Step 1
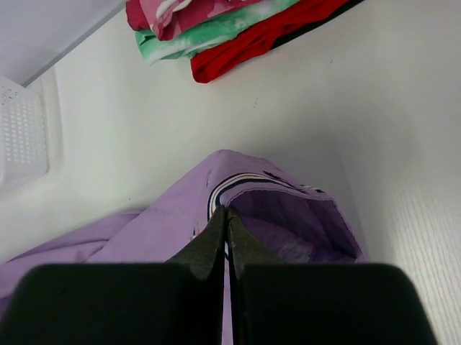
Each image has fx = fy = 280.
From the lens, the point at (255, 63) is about fifteen inches away.
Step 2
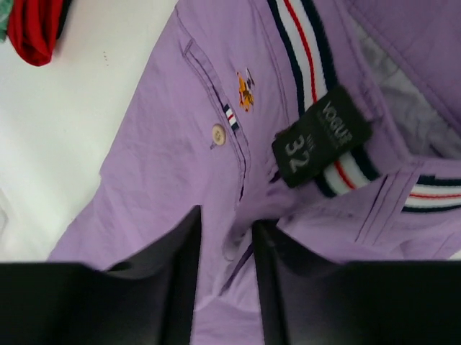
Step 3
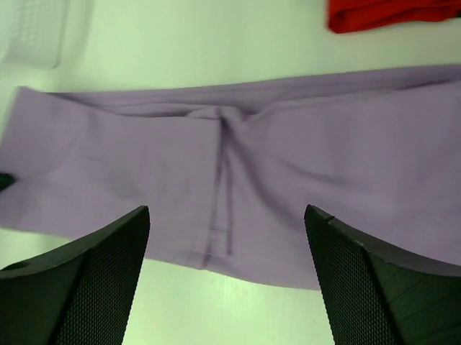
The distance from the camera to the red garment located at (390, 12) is eleven inches.
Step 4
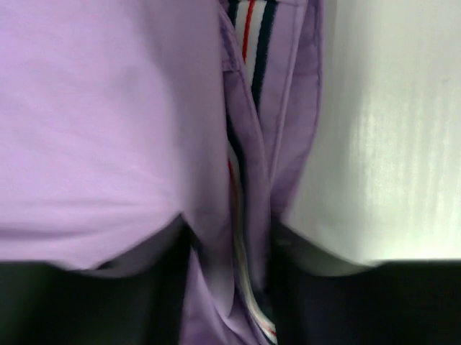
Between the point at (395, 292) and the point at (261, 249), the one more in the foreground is the point at (395, 292).
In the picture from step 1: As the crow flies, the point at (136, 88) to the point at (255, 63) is nine inches.
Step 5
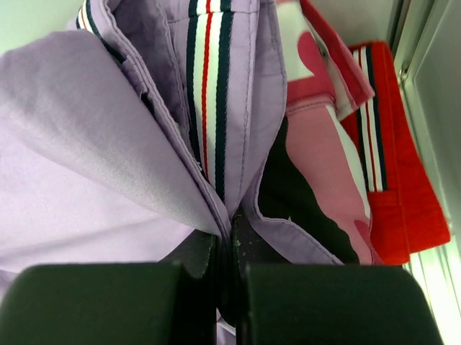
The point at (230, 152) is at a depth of five inches.
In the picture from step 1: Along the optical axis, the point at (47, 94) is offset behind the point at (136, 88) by six inches.
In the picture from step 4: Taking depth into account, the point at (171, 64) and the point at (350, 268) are four inches apart.
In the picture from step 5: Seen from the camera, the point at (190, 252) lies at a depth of three inches.
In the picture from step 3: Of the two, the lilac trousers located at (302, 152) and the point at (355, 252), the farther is the lilac trousers located at (302, 152).
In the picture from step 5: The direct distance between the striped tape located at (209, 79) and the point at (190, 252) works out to three inches.
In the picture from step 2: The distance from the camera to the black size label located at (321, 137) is five inches.
